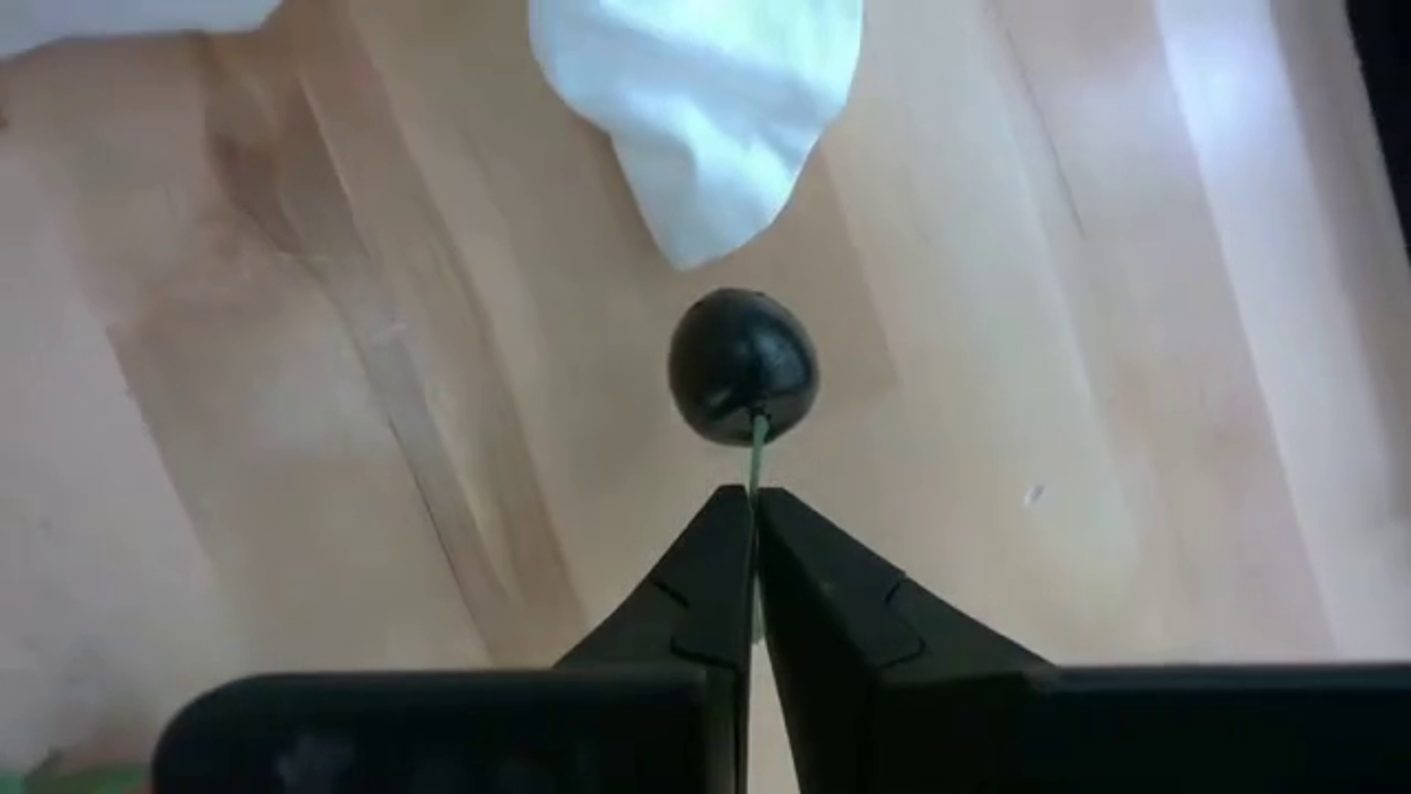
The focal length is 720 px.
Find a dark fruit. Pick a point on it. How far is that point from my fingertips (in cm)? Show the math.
Where the fingertips would meet: pixel (772, 516), depth ~ 10.9 cm
Dark fruit: pixel (744, 367), depth ~ 11.6 cm
Ahead = object depth - fingertip depth = 11.6 - 10.9 = 0.7 cm
Right of the fingertips ~ -0.4 cm
Down from the fingertips ~ -2.3 cm
Distance = sqrt(ahead**2 + right**2 + down**2) = sqrt(0.7**2 + (-0.4)**2 + (-2.3)**2) = 2.4 cm
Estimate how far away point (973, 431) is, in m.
0.15
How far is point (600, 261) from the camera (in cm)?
13.7
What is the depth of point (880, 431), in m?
0.15
